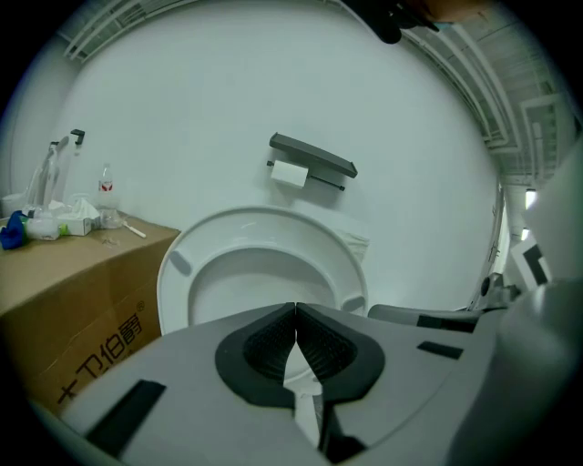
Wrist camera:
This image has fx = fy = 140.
Query: The paper roll at pixel (290,175): how much farther than the toilet seat at pixel (182,273) in centimeters? Tell me briefly.
Result: Roughly 20.5 cm farther from the camera.
Query: Say the depth of the surface at (293,185). Use centimeters. Tell me briefly.
Result: The camera is 40.1 cm from the surface at (293,185).
Query: How far is the surface at (296,112) to the surface at (186,318) in centimeters? Tell me briefly.
Result: approx 66.4 cm
Query: The surface at (260,280) and the grey paper holder at pixel (312,157): which is further from the camera? Tell me briefly.
Result: The grey paper holder at pixel (312,157) sits farther back.
Query: camera to the surface at (393,287) distance pls
Use centimeters. Tell me briefly.
Result: That's 61.0 cm.
Query: Please tell me the depth of the surface at (199,124) as seen from the camera. Use centimeters. Tell me briefly.
Result: It's 37.0 cm away.
Query: Assess if the surface at (186,318) is at a larger distance from the camera than the surface at (296,112). (Y/N)
Result: N
